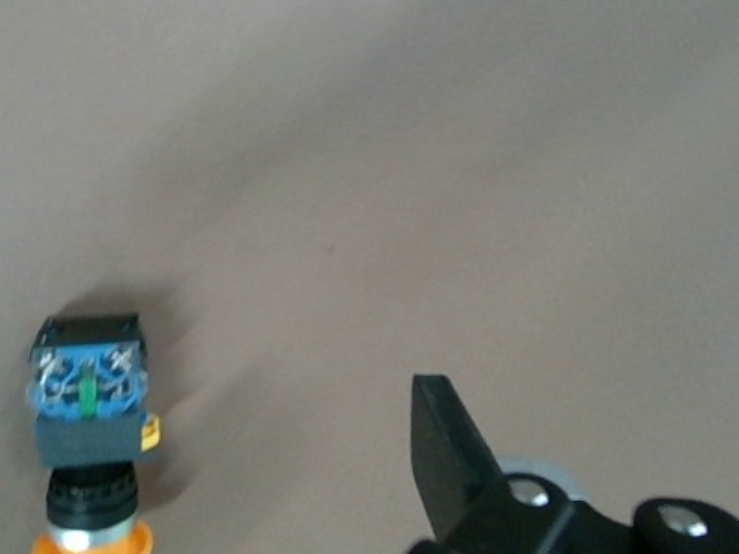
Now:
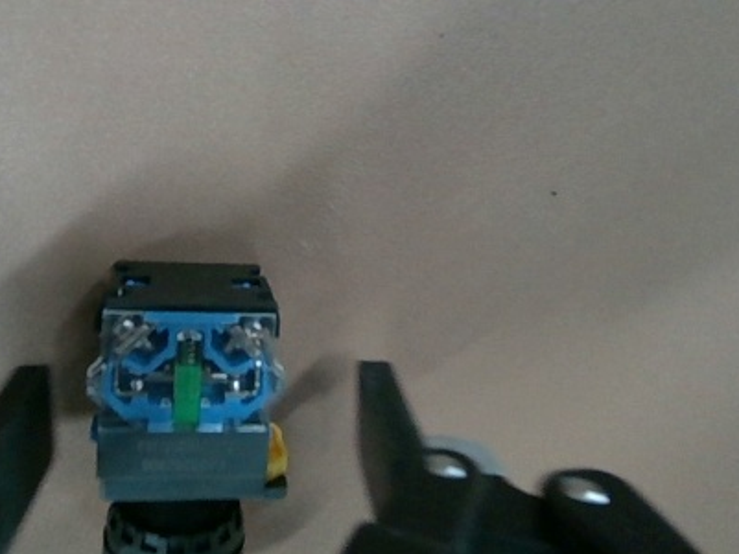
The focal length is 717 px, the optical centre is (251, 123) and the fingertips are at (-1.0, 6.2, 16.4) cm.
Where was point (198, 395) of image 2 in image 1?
[94, 398]
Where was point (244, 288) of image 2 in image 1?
[124, 327]
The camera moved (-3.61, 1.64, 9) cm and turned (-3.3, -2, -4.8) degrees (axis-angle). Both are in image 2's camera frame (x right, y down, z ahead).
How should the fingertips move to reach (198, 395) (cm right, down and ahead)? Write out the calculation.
Same point in image 1: (94, 398)
Lens distortion: small
Without the rotation = (94, 398) rotated by (3.3, 2, 4.8) degrees = (103, 337)
Parallax in x = 103 − 198 = -95 px
Pixels from centre = 103 − 251 = -148 px
Depth = (focal length × move right − pixels from centre × move ahead) ÷ parallax = (717 × (-3.61) − (-148) × 9) ÷ (-95) = (-2588.37 − (-1332)) ÷ (-95) = -1256.37 ÷ (-95) = 13.2 cm
Right of the camera = (x − centre x) × depth ÷ focal length = (198 − 251) × 13.2 ÷ 717 = -1.0 cm
Down from the camera = (y − centre y) × depth ÷ focal length = (395 − 123) × 13.2 ÷ 717 = 5.0 cm
From the fingertips = (right, down, depth) − fingertips = (-1.0, 5.0, 13.2) − (-1.0, 6.2, 16.4) = (0.0, -1.2, -3.2) cm
Between the fingers? maybe
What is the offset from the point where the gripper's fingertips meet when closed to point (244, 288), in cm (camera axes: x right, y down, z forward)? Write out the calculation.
Same point in image 1: (124, 327)
Lens distortion: small
Without the rotation = (124, 327) rotated by (3.3, 2, 4.8) degrees = (137, 272)
Parallax in x = 137 − 244 = -107 px
Pixels from centre = 137 − 251 = -114 px
Depth = (focal length × move right − pixels from centre × move ahead) ÷ parallax = (717 × (-3.61) − (-114) × 9) ÷ (-107) = (-2588.37 − (-1026)) ÷ (-107) = -1562.37 ÷ (-107) = 14.6 cm
Right of the camera = (x − centre x) × depth ÷ focal length = (244 − 251) × 14.6 ÷ 717 = -0.1 cm
Down from the camera = (y − centre y) × depth ÷ focal length = (288 − 123) × 14.6 ÷ 717 = 3.4 cm
From the fingertips = (right, down, depth) − fingertips = (-0.1, 3.4, 14.6) − (-1.0, 6.2, 16.4) = (0.9, -2.8, -1.8) cm
Between the fingers? no
